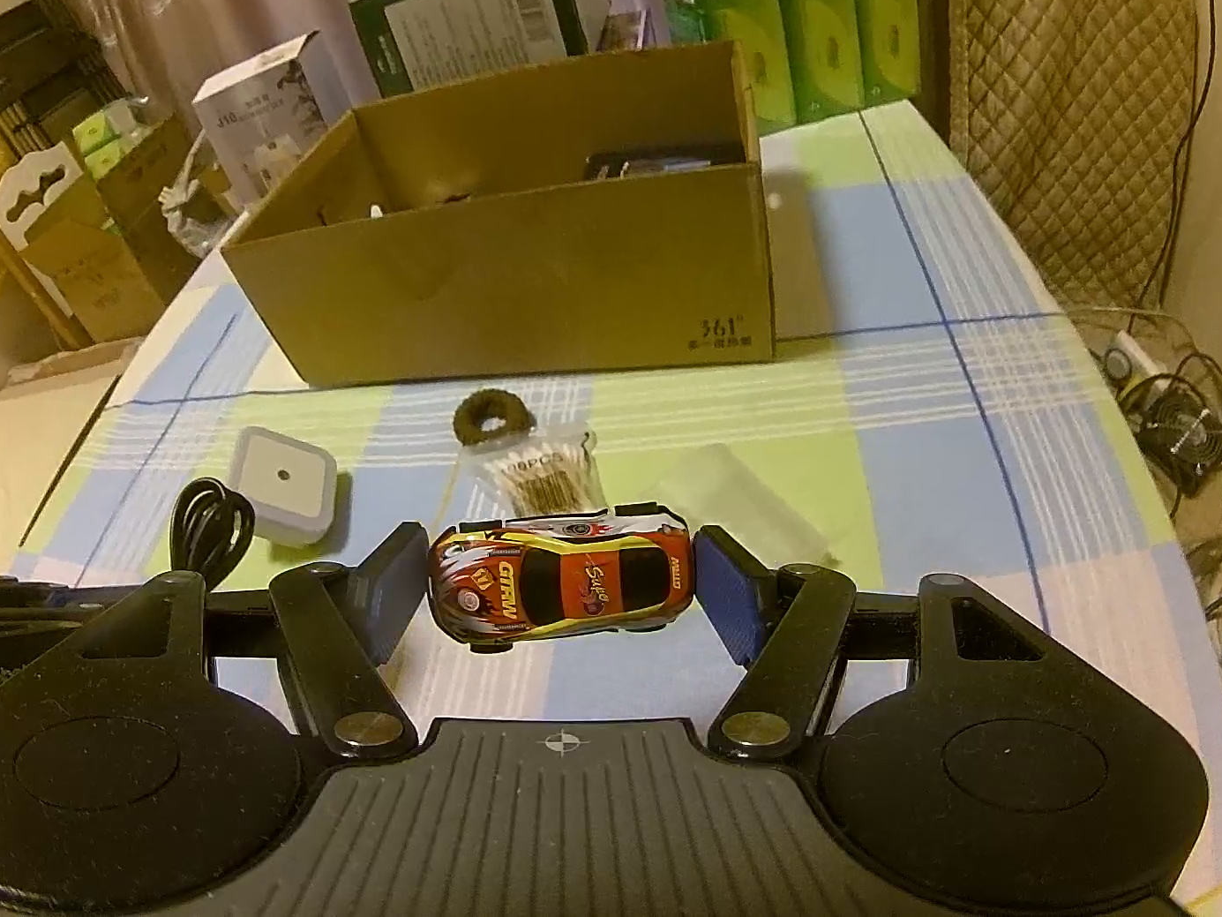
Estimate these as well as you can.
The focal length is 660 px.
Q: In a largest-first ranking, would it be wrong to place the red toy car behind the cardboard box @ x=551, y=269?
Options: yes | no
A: no
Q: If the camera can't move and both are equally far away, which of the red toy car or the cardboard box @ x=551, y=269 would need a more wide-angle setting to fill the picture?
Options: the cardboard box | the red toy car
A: the cardboard box
